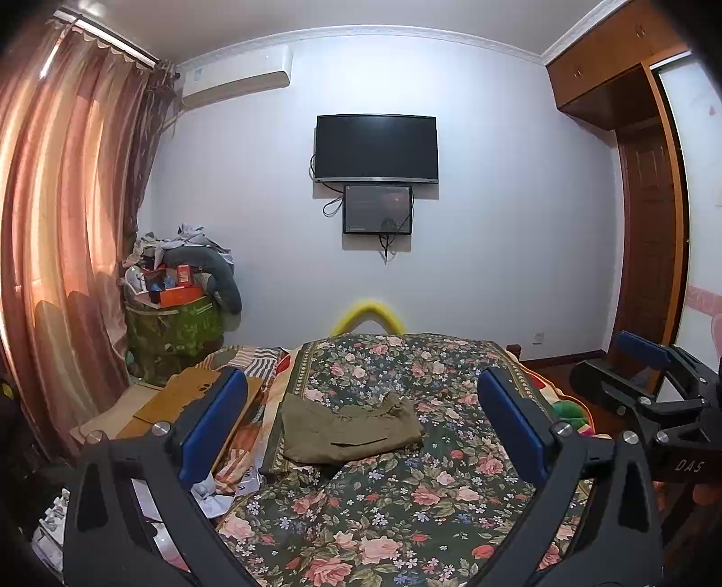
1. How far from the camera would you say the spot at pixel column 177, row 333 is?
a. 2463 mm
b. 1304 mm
b
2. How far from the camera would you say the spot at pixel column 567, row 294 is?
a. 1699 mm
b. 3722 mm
a
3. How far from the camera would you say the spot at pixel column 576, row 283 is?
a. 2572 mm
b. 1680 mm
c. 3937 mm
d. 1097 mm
b
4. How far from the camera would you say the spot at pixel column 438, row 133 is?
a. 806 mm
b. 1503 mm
b
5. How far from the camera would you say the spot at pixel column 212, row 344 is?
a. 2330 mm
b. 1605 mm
b
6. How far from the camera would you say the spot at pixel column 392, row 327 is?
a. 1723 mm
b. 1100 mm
a
